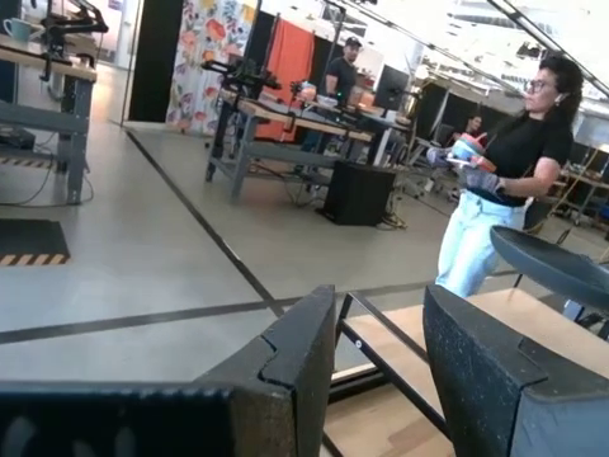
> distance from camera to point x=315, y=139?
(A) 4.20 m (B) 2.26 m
(A)
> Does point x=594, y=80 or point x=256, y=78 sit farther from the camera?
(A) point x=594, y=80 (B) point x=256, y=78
(A)
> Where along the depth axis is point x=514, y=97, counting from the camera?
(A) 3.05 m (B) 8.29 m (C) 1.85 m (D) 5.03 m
(D)
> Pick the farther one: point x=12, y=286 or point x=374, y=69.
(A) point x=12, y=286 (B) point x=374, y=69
(B)
